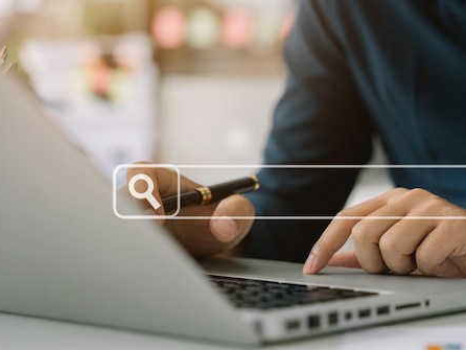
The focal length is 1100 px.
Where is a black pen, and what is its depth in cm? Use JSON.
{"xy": [211, 193], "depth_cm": 79.7}
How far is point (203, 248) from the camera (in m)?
0.812
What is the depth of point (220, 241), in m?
0.813
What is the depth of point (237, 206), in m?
0.826
